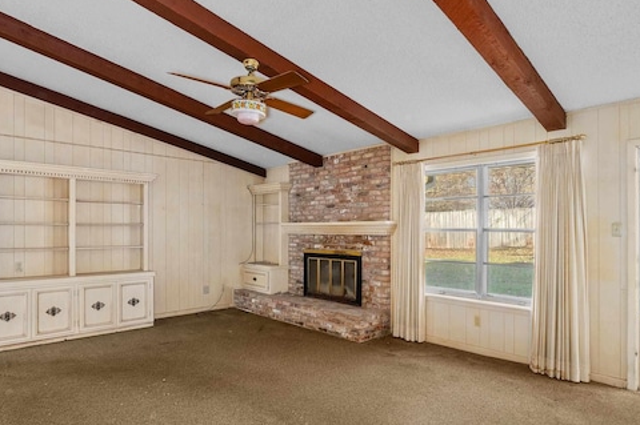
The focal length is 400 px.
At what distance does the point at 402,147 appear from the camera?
515 cm

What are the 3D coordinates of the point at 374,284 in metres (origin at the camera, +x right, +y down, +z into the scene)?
(0.76, 1.02, 5.62)

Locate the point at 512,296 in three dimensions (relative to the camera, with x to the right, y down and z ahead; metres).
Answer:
(2.21, 0.97, 4.62)

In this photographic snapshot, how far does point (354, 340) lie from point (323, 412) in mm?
2008

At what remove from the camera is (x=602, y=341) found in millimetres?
3793

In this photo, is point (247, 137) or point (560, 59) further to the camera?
point (247, 137)

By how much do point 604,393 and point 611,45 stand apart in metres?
2.88

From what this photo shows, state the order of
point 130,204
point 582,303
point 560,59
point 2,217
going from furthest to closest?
point 130,204, point 2,217, point 582,303, point 560,59

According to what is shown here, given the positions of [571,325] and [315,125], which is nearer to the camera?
[571,325]

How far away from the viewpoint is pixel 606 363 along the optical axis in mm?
3757

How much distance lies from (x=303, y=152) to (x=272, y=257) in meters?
2.22

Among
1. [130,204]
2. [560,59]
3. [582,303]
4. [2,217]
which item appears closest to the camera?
[560,59]

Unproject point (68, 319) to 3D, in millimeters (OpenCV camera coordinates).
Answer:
(-3281, 1395, 5141)

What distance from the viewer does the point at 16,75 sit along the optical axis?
16.6ft

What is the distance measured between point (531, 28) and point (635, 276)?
2.44 m

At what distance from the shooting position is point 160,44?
3.78 meters

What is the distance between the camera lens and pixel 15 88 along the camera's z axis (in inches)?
202

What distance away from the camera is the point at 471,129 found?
4.78 metres

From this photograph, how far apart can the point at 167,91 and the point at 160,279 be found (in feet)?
10.2

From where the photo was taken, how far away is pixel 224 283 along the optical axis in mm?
7230

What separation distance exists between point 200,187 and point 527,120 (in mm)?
5045

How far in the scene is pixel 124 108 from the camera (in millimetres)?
5657

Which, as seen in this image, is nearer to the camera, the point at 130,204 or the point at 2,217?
the point at 2,217
